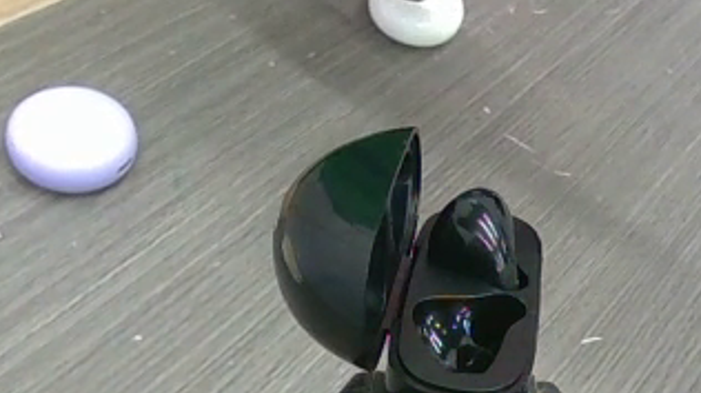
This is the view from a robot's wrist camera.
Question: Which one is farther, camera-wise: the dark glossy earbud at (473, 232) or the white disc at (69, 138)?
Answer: The white disc

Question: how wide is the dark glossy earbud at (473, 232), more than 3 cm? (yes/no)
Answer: No

